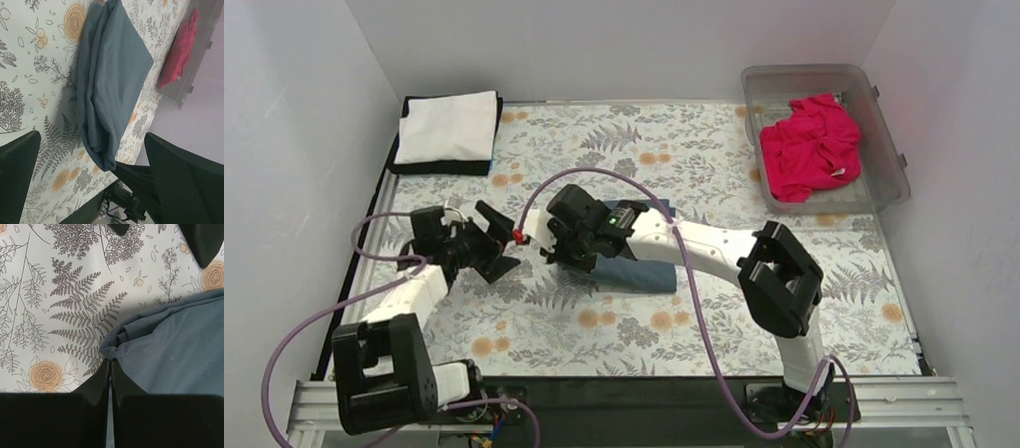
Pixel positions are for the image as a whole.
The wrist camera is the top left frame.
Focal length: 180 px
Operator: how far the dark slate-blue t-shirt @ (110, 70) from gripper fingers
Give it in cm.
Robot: 12.8
